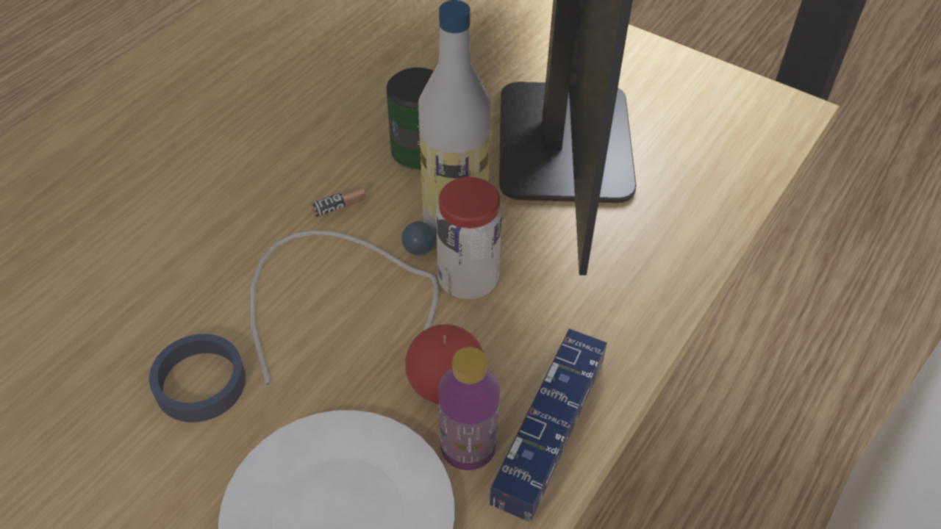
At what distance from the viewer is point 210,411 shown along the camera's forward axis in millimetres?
929

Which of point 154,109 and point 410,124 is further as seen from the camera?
point 154,109

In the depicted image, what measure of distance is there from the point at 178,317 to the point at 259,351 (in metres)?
0.109

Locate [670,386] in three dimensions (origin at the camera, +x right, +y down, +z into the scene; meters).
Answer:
(0.403, 0.245, 1.868)

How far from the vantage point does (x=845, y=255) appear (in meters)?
2.098

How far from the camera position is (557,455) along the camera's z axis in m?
0.886

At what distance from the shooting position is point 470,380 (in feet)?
2.648

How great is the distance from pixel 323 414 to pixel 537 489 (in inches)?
8.94

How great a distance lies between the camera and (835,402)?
1848 millimetres

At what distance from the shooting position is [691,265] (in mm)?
1077

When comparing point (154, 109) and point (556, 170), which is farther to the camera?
point (154, 109)

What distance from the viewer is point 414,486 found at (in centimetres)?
88.4

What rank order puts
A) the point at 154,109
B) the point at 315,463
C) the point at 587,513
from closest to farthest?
the point at 315,463 < the point at 154,109 < the point at 587,513

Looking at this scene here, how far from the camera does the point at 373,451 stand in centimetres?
90.8

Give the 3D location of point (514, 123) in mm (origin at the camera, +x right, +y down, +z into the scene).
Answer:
(57, -186, 1218)

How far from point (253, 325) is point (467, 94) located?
0.340 metres

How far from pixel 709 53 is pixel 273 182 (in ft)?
5.733
